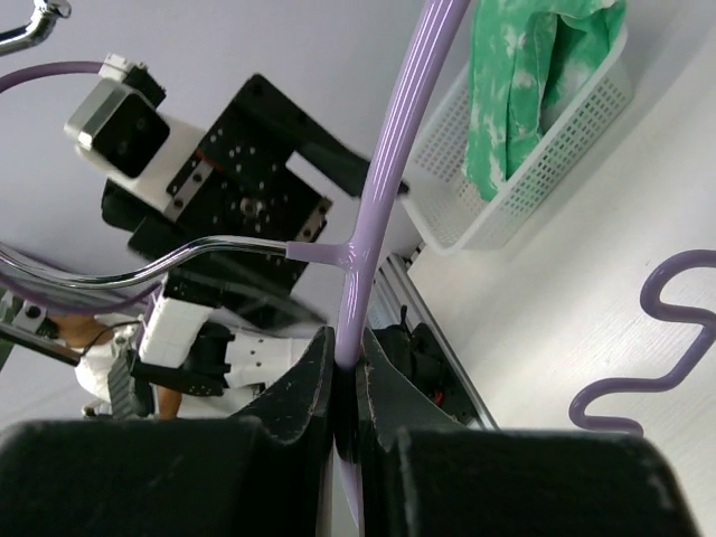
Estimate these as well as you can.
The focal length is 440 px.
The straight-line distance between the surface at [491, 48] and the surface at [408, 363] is 45.6 centimeters.
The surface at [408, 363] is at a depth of 64.2 centimeters.
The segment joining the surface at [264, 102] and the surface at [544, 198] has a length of 48.4 centimeters.
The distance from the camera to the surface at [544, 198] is 61.9 centimeters.
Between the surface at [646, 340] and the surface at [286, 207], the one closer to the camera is the surface at [286, 207].
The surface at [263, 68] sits 66.9 centimeters from the camera.
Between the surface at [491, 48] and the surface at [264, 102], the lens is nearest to the surface at [264, 102].
